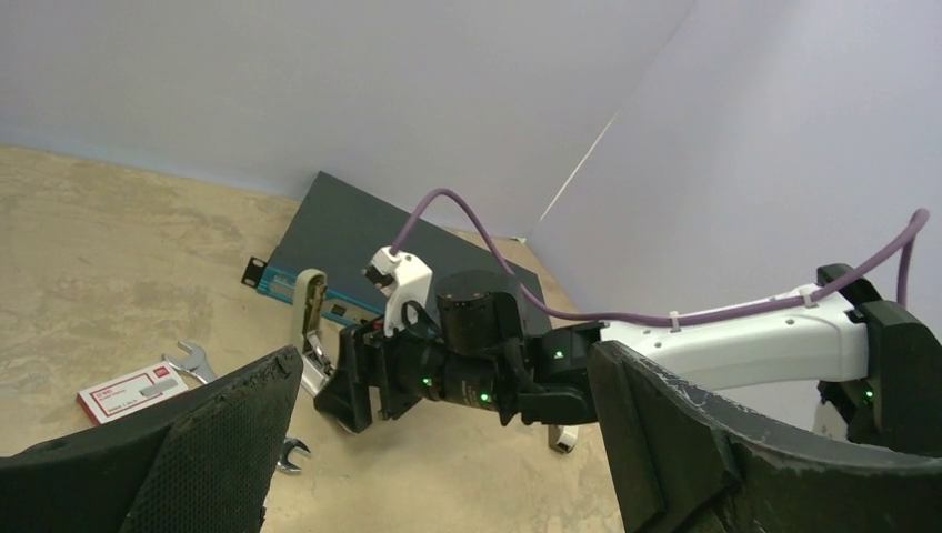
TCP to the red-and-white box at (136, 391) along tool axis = 11.1 cm
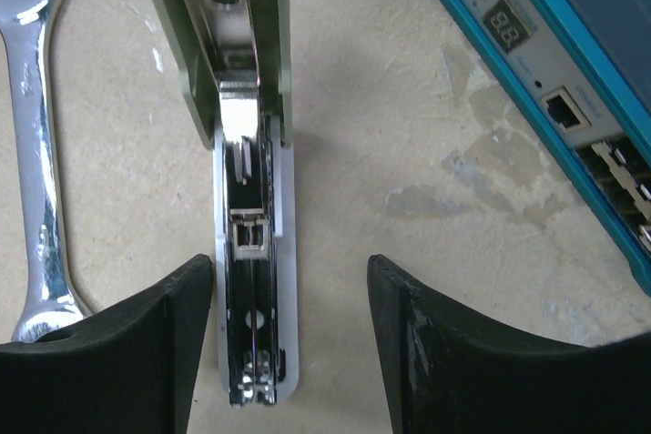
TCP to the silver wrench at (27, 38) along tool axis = 6.7 cm
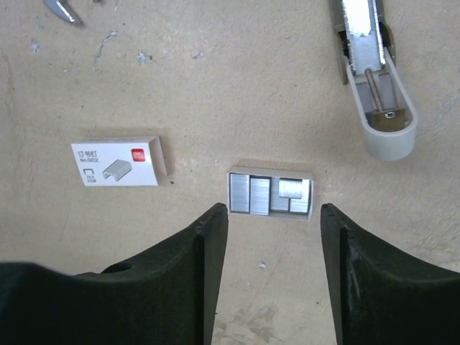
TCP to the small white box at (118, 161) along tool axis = 5.2 cm
